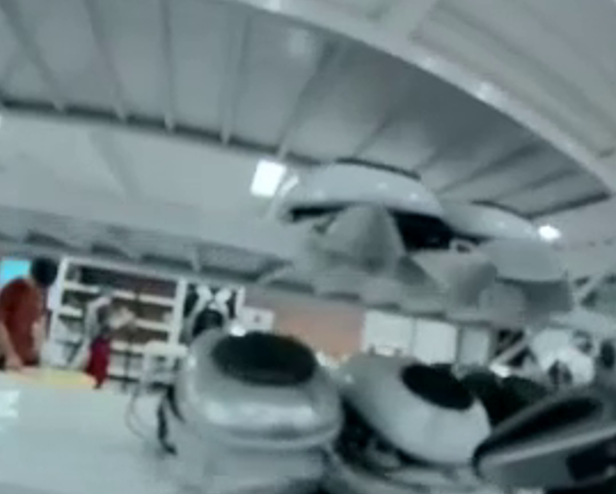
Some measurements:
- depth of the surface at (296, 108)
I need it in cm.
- 88.4 cm
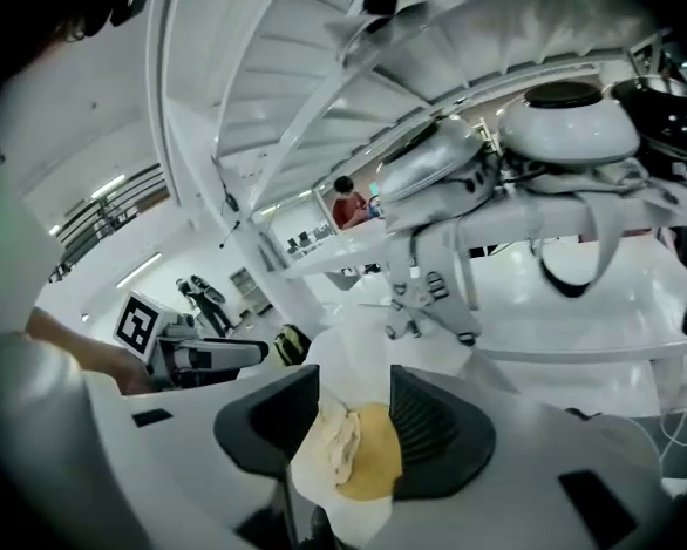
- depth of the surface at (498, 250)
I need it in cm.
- 76.6 cm
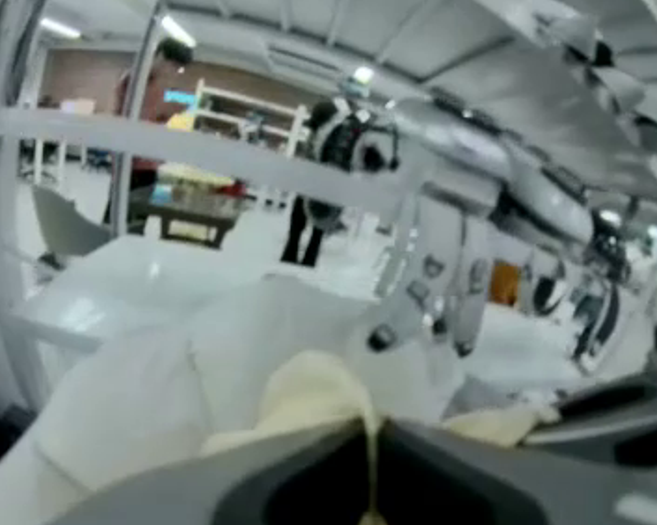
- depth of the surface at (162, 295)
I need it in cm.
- 68.5 cm
